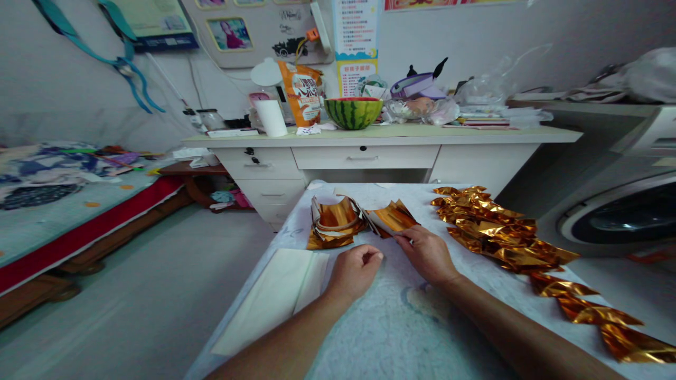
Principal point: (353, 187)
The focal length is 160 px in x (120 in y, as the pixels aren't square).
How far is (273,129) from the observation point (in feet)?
1.76

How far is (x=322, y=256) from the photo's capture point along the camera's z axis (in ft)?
1.14

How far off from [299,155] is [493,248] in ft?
2.04

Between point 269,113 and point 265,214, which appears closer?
point 269,113

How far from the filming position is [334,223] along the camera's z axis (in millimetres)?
360

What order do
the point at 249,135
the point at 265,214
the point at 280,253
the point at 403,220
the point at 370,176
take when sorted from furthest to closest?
the point at 370,176 → the point at 265,214 → the point at 249,135 → the point at 403,220 → the point at 280,253

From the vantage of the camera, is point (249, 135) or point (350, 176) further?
point (350, 176)

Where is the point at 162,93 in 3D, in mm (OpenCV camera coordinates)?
(-1147, -752, 987)

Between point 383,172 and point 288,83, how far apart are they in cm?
74.2

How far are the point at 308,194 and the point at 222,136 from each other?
1.274ft

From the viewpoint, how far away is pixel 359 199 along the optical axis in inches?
21.05

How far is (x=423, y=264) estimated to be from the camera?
0.26 metres

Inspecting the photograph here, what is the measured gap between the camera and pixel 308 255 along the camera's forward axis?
0.34 meters

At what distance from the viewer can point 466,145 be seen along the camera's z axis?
1.702 ft

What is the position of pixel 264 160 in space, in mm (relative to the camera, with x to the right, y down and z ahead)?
(-326, -133, 609)

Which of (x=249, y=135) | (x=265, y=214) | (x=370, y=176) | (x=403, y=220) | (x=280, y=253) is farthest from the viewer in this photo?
(x=370, y=176)

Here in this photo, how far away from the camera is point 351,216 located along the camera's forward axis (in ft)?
1.30

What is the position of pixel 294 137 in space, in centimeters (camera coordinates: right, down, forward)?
(-19.7, -22.5, 55.7)

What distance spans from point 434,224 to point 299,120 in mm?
717

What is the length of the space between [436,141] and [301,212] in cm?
51.1

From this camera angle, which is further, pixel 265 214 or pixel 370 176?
pixel 370 176

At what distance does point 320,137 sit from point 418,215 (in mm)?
448

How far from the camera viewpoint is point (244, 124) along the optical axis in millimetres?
714
